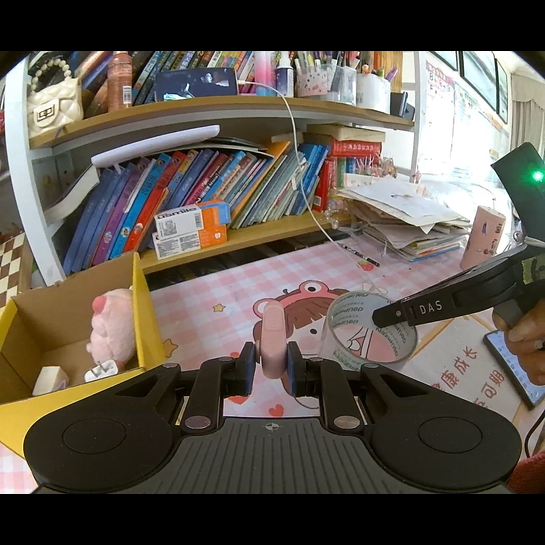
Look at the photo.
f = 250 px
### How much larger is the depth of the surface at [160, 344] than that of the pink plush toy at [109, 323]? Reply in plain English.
by 5.9 centimeters

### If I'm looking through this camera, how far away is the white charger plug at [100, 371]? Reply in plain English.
Looks like 22.3 centimeters.

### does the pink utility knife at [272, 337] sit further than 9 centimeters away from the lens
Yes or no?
Yes.

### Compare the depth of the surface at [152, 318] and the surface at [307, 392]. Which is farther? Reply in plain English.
I think the surface at [152, 318].

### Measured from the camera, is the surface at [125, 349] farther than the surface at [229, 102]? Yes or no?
No.

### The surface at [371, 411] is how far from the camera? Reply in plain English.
The camera is 7.3 centimeters from the surface at [371, 411].

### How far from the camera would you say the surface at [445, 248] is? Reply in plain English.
Maybe 55.2 centimeters.

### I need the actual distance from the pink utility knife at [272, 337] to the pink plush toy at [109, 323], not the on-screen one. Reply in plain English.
It comes to 22.0 centimeters.

